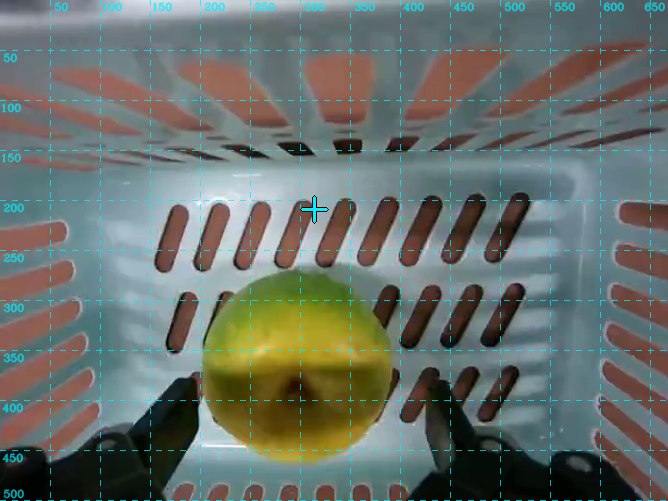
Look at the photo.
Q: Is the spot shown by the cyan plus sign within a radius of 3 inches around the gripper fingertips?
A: no
